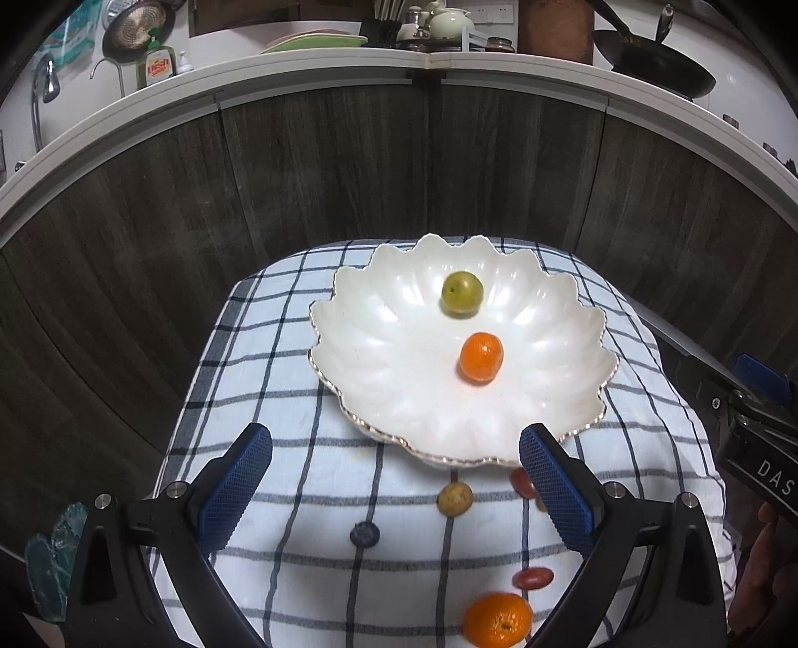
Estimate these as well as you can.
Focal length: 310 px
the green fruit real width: 1.8 inches
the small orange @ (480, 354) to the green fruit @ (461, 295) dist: 3.4 inches
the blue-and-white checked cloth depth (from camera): 6.8 inches
